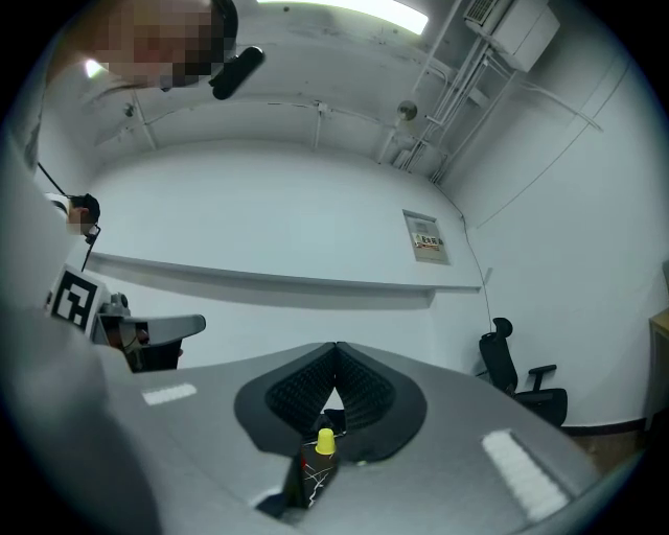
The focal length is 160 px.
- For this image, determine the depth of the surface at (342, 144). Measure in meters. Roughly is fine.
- 1.58 m.
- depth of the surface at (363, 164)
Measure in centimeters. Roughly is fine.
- 158 cm.
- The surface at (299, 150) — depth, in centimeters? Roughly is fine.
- 144 cm.
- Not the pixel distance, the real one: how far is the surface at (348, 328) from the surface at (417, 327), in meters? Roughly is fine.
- 0.56 m.
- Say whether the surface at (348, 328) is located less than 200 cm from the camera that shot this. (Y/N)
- Y.
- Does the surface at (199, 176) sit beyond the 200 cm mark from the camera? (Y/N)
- N.
